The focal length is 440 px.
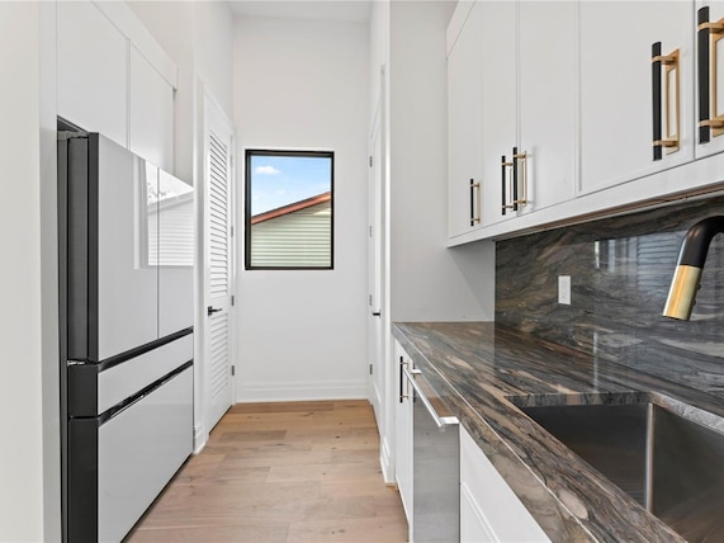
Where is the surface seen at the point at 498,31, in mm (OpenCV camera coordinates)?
(459, -803, 1467)

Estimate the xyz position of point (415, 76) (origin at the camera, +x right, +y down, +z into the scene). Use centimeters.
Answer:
(27, -96, 218)

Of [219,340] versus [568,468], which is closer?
[568,468]

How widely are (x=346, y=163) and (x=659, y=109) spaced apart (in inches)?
127

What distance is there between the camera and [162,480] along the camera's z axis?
2238mm

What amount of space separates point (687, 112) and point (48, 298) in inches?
71.6

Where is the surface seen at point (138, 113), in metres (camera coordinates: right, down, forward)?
(-1.15, -0.81, 2.32)

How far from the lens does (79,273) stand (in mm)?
1610

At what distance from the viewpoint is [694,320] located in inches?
38.2

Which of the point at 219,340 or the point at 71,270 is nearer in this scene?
the point at 71,270

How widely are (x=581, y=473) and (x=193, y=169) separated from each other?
267 cm

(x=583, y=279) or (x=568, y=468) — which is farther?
(x=583, y=279)

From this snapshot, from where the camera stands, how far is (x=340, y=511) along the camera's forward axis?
81.5 inches

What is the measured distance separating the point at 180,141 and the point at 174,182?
21.8 inches

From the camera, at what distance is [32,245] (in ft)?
4.87

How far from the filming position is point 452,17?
2162mm

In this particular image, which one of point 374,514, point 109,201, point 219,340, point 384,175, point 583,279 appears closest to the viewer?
point 583,279

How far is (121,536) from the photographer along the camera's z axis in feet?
5.99

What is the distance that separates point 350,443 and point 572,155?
7.79 feet

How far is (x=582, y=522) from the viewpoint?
0.47m

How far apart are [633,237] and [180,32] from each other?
2723 millimetres

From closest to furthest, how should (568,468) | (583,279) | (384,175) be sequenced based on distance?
(568,468), (583,279), (384,175)

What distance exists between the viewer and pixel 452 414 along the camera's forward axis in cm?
97
